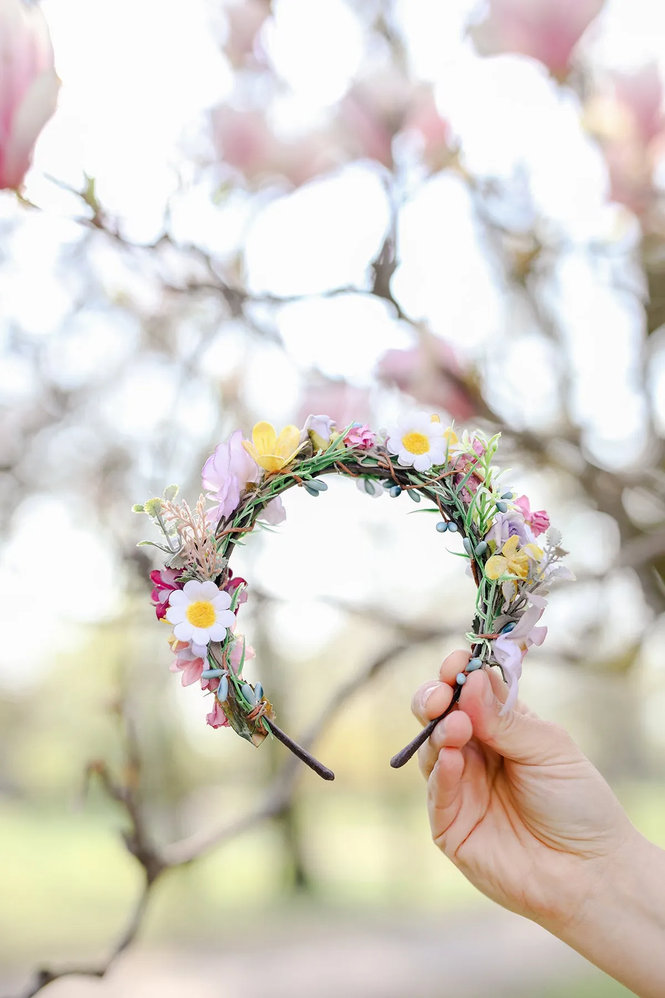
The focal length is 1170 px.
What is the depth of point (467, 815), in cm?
64.4
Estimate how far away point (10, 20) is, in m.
0.629
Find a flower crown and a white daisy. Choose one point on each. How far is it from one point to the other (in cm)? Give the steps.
Flower crown: at (376, 472), depth ≈ 59.9 cm
White daisy: at (199, 613), depth ≈ 56.0 cm
Gap across the image ≈ 11.0 cm
Depth gap = 59.9 - 56.0 = 3.9 cm
Distance = sqrt(gap across the image^2 + depth gap^2) = sqrt(11.0^2 + 3.9^2) = 11.7 cm
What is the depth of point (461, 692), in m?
0.591
